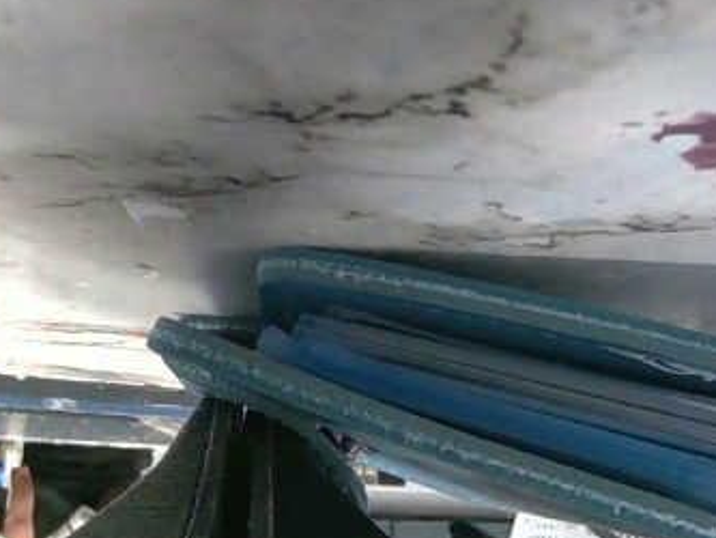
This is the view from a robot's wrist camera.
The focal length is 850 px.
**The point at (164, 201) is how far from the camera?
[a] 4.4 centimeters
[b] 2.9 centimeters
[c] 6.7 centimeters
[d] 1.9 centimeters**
c

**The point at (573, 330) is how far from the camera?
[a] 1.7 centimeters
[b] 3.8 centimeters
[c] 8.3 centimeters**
c

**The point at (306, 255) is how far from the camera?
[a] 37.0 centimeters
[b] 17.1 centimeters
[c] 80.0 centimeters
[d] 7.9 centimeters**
d

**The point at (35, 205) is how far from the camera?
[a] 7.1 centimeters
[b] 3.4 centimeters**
a

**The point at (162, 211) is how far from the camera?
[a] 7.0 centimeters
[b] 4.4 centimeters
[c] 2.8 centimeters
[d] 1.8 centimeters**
a

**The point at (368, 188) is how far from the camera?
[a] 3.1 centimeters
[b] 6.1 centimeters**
b

